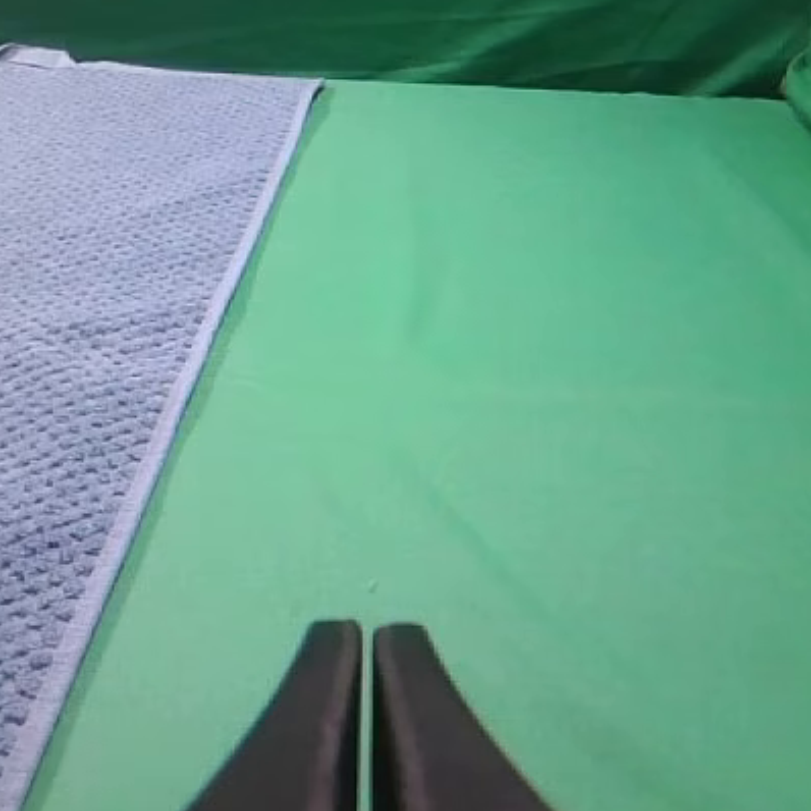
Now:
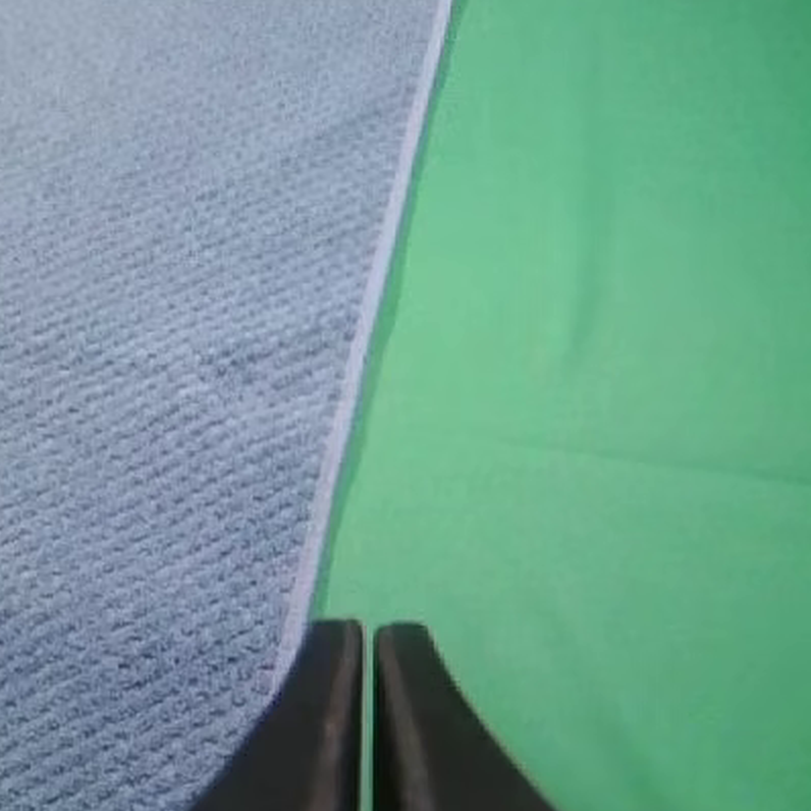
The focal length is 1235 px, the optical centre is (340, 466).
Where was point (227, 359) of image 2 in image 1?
[75, 330]
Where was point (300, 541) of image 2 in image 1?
[138, 457]
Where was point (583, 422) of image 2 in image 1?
[424, 380]
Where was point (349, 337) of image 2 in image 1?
[198, 320]
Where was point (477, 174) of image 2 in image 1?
[315, 236]
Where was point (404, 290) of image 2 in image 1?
[249, 299]
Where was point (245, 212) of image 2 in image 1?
[104, 246]
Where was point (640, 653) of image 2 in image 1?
[495, 530]
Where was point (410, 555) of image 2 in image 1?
[258, 466]
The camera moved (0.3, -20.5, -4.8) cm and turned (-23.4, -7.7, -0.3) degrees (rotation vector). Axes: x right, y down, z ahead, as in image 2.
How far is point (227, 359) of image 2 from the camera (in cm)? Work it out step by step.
Same point in image 1: (75, 330)
Lens distortion: small
With the camera's turn undone = (75, 330) rotated by (23.4, 7.7, 0.3) degrees = (224, -230)
Shift in y = -230 − 359 = -589 px
Pixels from centre = -230 − 466 = -696 px
Depth = (focal length × move down − pixels from centre × move ahead) ÷ shift = (1235 × (-20.5) − (-696) × (-4.8)) ÷ (-589) = (-25317.5 − 3340.8) ÷ (-589) = -28658.3 ÷ (-589) = 48.7 cm
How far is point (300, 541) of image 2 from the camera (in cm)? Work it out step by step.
Same point in image 1: (138, 457)
Lens distortion: small
With the camera's turn undone = (138, 457) rotated by (23.4, 7.7, 0.3) degrees = (299, -77)
Shift in y = -77 − 541 = -618 px
Pixels from centre = -77 − 466 = -543 px
Depth = (focal length × move down − pixels from centre × move ahead) ÷ shift = (1235 × (-20.5) − (-543) × (-4.8)) ÷ (-618) = (-25317.5 − 2606.4) ÷ (-618) = -27923.9 ÷ (-618) = 45.2 cm
